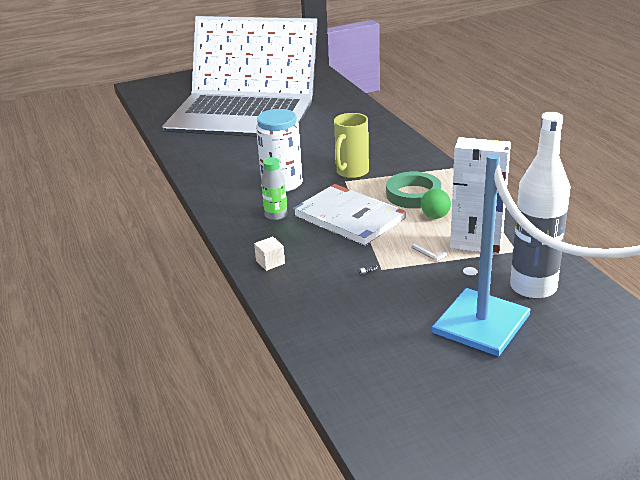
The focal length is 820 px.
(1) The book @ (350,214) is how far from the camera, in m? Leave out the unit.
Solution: 1.54
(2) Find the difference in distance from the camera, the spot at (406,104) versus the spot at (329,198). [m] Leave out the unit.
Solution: 2.43
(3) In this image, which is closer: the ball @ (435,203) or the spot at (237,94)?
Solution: ball @ (435,203)
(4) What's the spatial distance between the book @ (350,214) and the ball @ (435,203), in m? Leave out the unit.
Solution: 0.16
